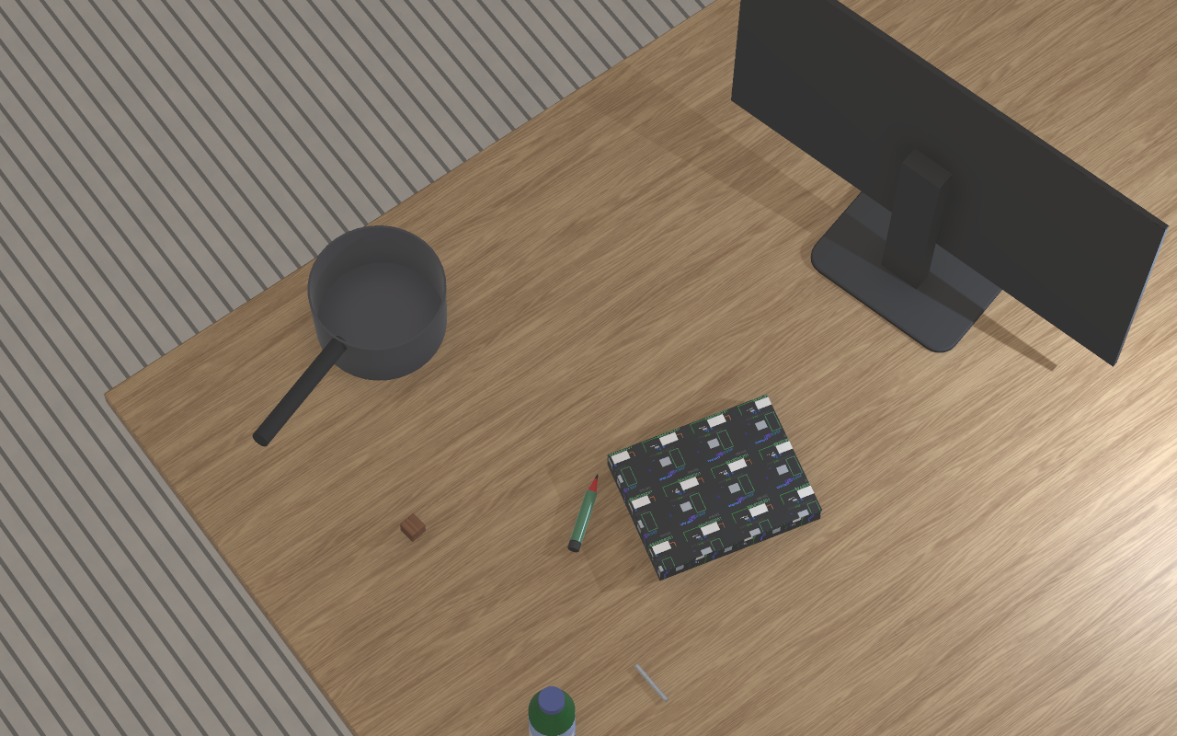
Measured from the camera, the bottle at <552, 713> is 3.6 m away.
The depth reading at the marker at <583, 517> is 3.8 m.
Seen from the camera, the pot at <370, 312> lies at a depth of 3.9 m.
